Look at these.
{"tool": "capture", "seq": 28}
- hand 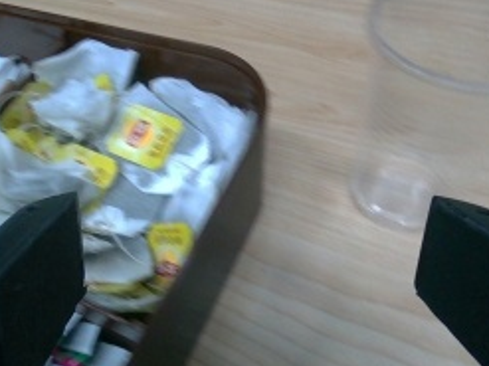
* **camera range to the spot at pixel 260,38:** 31.6 centimetres.
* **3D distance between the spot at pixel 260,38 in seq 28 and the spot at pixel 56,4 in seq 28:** 18.1 centimetres.
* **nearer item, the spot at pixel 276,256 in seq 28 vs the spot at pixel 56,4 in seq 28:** The spot at pixel 276,256 in seq 28.
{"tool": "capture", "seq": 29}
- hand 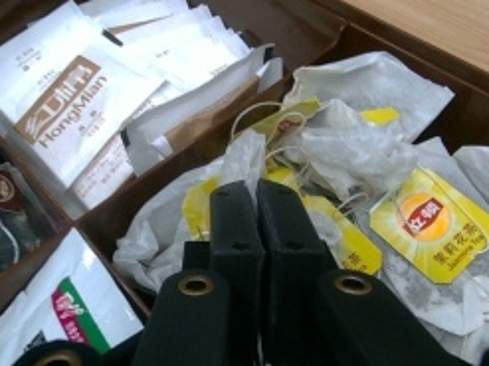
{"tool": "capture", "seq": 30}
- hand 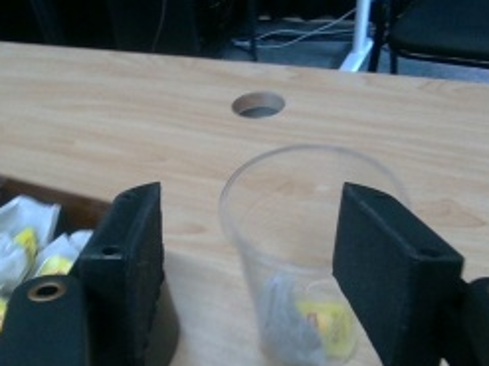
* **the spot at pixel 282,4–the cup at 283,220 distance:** 218.3 centimetres.
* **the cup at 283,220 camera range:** 20.6 centimetres.
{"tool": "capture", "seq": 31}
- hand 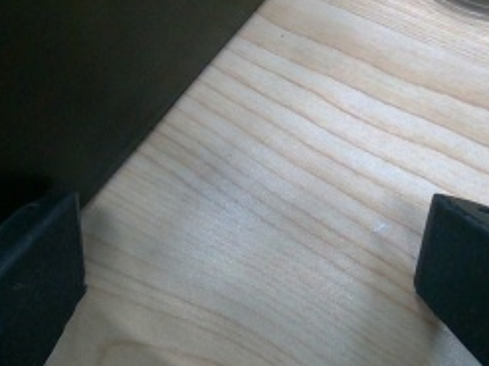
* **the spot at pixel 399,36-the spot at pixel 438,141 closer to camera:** The spot at pixel 438,141.
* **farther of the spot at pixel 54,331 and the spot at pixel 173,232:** The spot at pixel 173,232.
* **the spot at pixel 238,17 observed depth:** 13.7 centimetres.
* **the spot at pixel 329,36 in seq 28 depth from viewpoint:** 31.5 centimetres.
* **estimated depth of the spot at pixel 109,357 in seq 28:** 14.1 centimetres.
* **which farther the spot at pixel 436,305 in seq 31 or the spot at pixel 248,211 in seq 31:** The spot at pixel 248,211 in seq 31.
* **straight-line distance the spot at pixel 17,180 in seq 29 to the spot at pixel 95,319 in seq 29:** 6.9 centimetres.
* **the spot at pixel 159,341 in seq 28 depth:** 13.0 centimetres.
